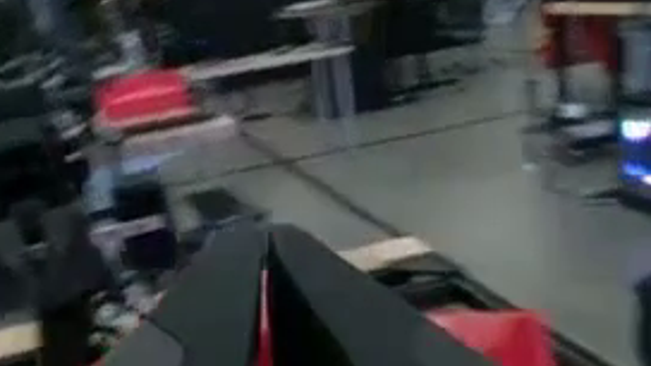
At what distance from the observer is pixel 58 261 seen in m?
0.475

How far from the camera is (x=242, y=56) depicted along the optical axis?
201.49 inches

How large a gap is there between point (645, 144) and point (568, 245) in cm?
63.8

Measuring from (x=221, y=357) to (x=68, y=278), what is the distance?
0.449 metres

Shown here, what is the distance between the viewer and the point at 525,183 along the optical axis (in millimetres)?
4160

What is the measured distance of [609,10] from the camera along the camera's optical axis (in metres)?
3.430

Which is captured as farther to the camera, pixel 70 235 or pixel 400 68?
pixel 400 68

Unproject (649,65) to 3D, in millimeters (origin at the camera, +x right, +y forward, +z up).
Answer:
(1460, 3821, 548)

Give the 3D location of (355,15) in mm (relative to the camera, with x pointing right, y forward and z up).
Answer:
(188, 5284, 1132)

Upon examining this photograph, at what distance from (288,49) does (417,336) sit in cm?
517.7

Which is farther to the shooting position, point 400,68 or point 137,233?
point 400,68

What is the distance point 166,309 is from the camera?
7.6 centimetres

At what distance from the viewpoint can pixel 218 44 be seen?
504.3 centimetres

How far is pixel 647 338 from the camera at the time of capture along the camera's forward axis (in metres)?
2.207

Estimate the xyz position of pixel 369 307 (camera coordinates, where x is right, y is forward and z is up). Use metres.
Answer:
(0.004, 0.081, -0.012)

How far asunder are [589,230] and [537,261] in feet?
1.229

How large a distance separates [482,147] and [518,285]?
1.948m

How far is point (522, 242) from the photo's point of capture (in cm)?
342.7

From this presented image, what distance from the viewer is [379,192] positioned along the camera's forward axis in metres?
4.250

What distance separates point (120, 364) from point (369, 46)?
5.398m
